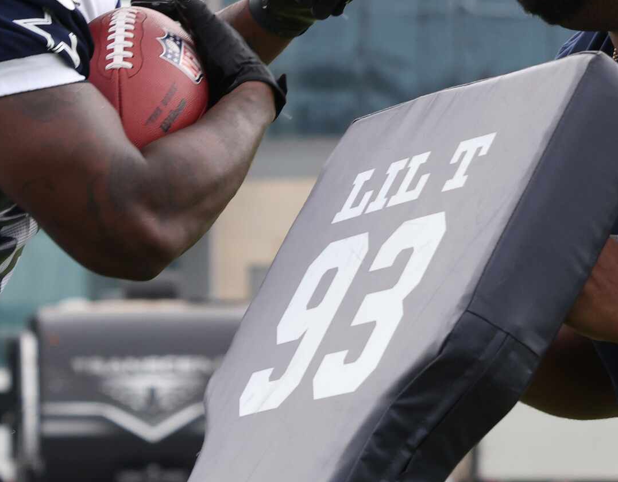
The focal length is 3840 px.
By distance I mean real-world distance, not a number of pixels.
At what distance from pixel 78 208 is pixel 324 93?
189ft

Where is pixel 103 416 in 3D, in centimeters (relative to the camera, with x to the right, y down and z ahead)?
(-212, 181, 3953)

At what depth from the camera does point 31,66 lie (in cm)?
609

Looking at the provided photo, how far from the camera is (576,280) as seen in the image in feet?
17.7

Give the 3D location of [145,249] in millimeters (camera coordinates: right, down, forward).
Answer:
(-266, 13, 6221)

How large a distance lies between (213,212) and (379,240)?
0.32 meters

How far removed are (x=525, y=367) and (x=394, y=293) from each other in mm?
525

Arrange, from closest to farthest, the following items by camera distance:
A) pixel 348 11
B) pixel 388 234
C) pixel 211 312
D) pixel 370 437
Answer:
pixel 370 437
pixel 388 234
pixel 211 312
pixel 348 11

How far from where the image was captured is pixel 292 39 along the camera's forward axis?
24.6 ft

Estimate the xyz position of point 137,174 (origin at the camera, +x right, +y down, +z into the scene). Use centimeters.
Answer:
(-28, -11, 617)

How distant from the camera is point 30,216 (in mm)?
6521

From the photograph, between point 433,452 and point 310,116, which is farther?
point 310,116

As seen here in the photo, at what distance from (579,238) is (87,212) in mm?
1011

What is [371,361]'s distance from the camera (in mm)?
5544

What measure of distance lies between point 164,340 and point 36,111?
34166mm

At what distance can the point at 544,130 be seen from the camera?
18.1 ft

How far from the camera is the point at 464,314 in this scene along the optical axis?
17.2ft

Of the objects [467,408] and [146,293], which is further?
[146,293]

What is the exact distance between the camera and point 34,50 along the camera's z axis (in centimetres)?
611

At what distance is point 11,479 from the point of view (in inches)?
1863

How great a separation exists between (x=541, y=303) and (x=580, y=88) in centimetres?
35

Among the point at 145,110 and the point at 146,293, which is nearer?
the point at 145,110

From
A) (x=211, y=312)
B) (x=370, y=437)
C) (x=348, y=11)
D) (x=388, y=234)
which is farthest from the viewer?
(x=348, y=11)
